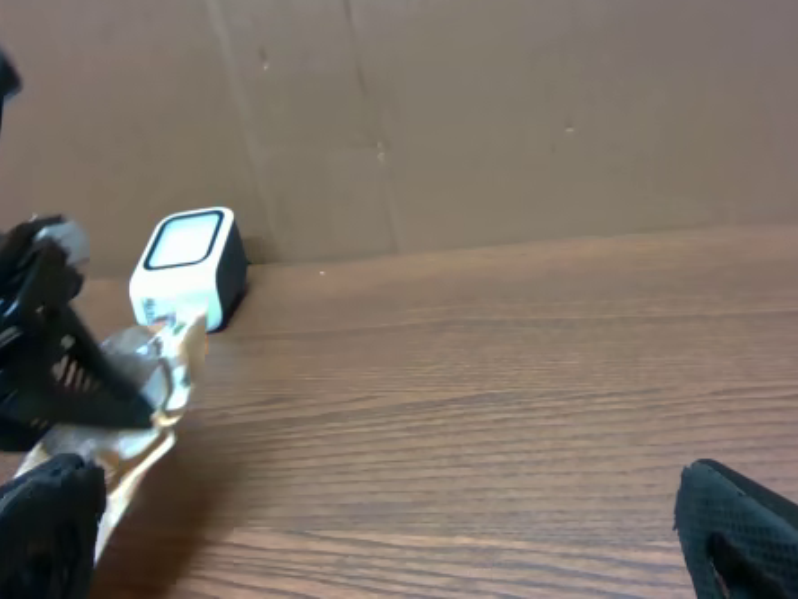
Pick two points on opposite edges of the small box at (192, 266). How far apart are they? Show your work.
Real size ≈ 10.2 cm
Endpoints: (138, 263), (244, 270)
Size in pixels = sqrt((244 - 138)^2 + (270 - 263)^2) = 106 px
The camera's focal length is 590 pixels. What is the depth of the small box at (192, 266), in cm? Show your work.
Distance from the camera = focal length * real size / size in pixels = 590 * 10.2 / 106 = 56.8 cm
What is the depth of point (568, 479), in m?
0.33
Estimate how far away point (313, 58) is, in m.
0.59
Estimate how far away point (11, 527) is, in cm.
7.3
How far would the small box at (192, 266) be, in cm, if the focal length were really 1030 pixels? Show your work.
Distance from the camera = focal length * real size / size in pixels = 1030 * 10.2 / 106 = 99.1 cm
